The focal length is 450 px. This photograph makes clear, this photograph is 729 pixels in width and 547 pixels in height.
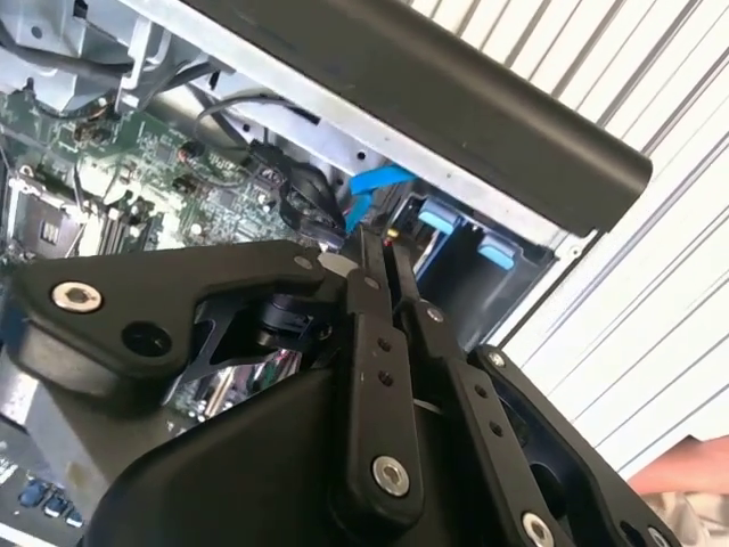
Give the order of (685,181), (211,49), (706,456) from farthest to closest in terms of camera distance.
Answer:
(706,456), (685,181), (211,49)

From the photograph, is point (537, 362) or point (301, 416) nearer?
point (301, 416)

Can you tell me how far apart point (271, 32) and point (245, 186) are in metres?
0.20

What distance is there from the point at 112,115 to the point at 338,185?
18.3cm

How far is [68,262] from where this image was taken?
0.248ft

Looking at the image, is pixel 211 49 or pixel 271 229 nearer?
pixel 211 49

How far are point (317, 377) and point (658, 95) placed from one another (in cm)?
32.2

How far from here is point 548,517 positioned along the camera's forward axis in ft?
0.23

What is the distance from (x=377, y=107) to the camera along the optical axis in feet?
0.56

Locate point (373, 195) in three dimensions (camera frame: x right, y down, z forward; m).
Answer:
(0.005, -0.041, 0.242)

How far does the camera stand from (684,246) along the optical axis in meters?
0.33

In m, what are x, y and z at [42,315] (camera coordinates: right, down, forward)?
(-0.046, 0.006, 0.064)

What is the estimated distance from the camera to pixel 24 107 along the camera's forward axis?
352 millimetres

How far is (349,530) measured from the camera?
61 millimetres

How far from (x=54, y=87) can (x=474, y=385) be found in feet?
0.95

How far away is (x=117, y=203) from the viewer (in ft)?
1.23

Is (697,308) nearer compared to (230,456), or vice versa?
(230,456)

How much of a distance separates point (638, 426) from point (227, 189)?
0.42 m

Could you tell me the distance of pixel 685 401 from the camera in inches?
15.60

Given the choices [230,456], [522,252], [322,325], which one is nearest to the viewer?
[230,456]

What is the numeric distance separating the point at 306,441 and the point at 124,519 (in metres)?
0.03

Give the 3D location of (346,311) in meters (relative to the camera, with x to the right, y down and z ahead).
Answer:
(-0.004, 0.009, 0.107)

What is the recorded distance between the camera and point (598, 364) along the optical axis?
0.39 metres
